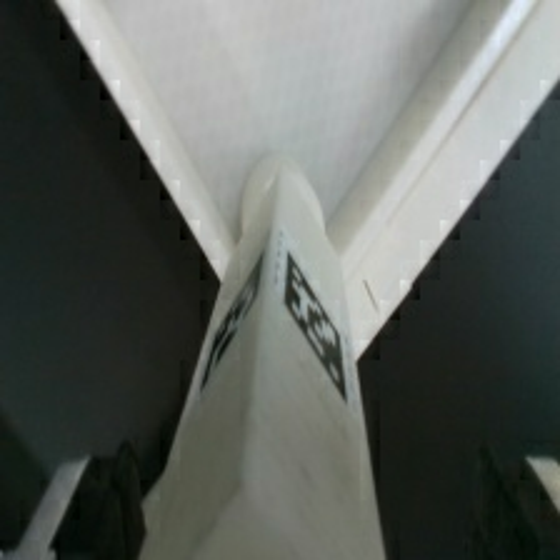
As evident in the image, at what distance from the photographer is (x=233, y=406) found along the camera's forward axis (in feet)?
0.22

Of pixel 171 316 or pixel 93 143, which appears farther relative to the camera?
pixel 171 316

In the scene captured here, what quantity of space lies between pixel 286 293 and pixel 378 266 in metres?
0.09

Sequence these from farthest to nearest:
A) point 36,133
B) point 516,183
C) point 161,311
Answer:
point 516,183
point 161,311
point 36,133

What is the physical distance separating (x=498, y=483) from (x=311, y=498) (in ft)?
0.13

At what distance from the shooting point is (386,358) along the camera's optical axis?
8.51 inches

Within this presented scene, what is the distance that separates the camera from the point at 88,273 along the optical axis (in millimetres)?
178

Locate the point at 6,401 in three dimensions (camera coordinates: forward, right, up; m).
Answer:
(0.182, -0.128, -0.033)

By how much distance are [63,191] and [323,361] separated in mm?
132

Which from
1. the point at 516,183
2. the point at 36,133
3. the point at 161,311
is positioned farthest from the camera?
the point at 516,183

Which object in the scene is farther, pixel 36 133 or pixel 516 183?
pixel 516 183

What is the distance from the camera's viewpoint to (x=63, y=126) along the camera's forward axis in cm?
16.4

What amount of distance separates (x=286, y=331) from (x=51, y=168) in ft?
0.43

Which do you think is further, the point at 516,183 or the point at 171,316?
the point at 516,183

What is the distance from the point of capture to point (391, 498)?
9.30 inches

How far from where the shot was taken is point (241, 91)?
0.17 metres

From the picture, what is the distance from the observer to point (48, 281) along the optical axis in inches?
6.88

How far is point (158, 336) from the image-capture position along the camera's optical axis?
0.19 metres

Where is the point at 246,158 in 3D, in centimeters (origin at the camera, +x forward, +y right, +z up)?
(17.9, -1.7, 3.0)

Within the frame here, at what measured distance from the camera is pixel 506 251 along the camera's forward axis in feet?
0.71

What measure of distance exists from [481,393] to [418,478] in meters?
0.05

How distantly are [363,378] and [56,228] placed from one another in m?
0.15

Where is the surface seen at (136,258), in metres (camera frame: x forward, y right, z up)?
(0.180, -0.067, 0.004)
